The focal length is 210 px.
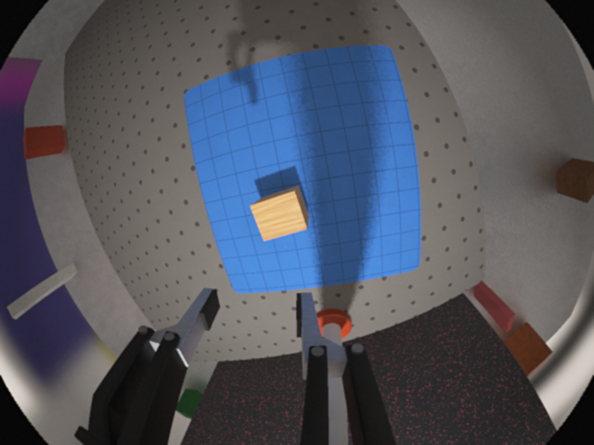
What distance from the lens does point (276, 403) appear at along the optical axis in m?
0.455

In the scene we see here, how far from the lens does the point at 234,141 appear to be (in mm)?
327

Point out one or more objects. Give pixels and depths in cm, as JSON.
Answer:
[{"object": "block", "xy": [280, 213], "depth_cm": 29.3}]

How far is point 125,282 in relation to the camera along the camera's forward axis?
1.558ft

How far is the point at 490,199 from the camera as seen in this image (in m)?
0.927

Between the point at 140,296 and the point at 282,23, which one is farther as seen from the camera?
the point at 140,296

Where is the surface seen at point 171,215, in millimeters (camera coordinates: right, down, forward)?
(-266, -15, 384)

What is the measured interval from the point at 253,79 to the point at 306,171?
0.624ft

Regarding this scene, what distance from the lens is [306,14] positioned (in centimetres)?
24.0

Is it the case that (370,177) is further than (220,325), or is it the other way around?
(220,325)

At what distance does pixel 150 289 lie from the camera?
0.463 metres

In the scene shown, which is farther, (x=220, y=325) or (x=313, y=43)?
(x=220, y=325)

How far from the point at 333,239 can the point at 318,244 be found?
0.028 meters

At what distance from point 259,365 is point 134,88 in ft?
3.089

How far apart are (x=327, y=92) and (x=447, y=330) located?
2.204 feet

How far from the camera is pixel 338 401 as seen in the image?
0.217m

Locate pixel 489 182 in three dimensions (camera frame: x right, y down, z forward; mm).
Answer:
(1224, -257, 897)

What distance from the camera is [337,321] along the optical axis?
0.395 metres
